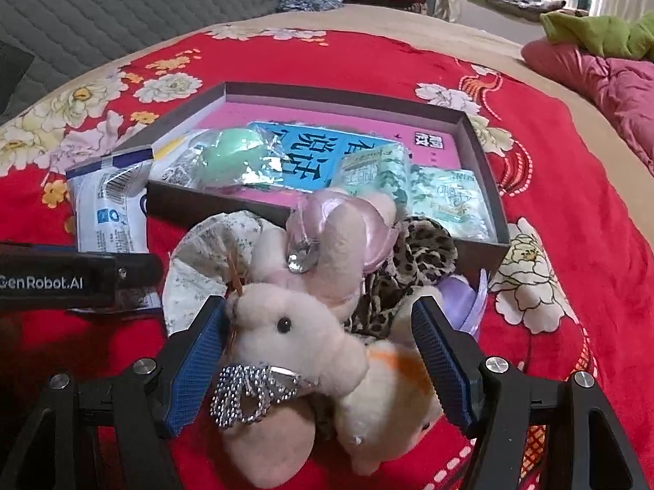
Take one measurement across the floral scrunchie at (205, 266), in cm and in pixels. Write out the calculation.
Actual size ≈ 3.6 cm
Edge pixels: (182, 238), (227, 284)
Size in pixels = √((227 − 182)² + (284 − 238)²) = 64 px
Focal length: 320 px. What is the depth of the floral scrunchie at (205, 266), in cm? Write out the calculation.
Distance from the camera = focal length × actual size ÷ size in pixels = 320 × 3.6 ÷ 64 = 18.0 cm
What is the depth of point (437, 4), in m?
2.04
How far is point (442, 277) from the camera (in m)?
0.15
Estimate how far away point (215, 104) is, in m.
0.36
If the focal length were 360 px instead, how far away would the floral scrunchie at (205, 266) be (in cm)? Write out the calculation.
Distance from the camera = focal length × actual size ÷ size in pixels = 360 × 3.6 ÷ 64 = 20.2 cm
